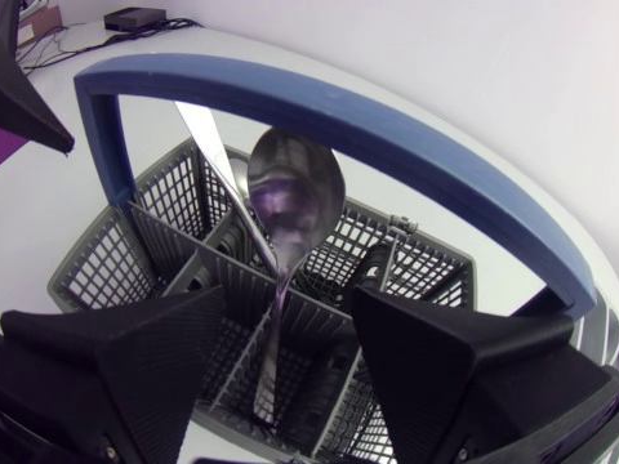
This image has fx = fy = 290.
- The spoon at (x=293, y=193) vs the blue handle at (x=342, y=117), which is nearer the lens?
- the blue handle
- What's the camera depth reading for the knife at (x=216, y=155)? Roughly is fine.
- 6 in
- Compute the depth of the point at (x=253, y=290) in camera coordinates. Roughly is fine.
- 7 in
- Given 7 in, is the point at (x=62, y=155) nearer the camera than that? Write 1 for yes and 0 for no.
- 0
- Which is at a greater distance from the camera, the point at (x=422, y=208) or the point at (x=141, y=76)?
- the point at (x=422, y=208)
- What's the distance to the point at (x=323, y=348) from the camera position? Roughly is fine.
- 7 in
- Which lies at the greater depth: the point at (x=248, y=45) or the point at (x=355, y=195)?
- the point at (x=248, y=45)
